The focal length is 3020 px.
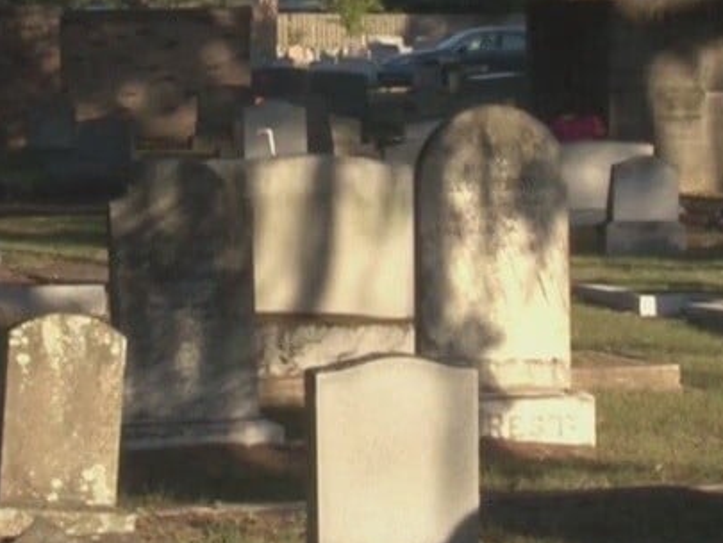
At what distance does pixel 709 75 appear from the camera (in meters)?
29.0

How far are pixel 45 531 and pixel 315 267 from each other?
25.3 ft

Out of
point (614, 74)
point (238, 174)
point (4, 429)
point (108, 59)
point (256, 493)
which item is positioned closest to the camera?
point (4, 429)

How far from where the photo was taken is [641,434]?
14.0 metres

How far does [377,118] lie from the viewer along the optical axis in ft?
129

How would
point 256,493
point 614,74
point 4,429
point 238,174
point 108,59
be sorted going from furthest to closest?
point 108,59
point 614,74
point 238,174
point 256,493
point 4,429

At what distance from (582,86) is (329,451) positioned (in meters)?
20.3

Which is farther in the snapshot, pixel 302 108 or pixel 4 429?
pixel 302 108

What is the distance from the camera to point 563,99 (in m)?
30.2

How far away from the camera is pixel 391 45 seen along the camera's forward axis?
73365 millimetres

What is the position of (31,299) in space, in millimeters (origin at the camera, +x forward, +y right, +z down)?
(19302, -2093, 175)

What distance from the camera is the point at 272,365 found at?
1571 cm

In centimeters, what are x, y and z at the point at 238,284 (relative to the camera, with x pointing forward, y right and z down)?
(1388, -56, 6)

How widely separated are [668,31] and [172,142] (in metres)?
11.3

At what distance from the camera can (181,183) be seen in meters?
13.6

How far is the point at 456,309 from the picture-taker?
45.8ft

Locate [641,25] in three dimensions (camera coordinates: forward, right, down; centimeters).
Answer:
(2896, 270, -237)

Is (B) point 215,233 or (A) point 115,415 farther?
(B) point 215,233

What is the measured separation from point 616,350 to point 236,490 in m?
4.53

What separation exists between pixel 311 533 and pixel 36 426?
1.41 metres

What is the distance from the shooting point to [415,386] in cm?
986

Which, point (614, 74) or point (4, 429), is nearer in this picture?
point (4, 429)

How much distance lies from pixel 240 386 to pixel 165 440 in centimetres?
42
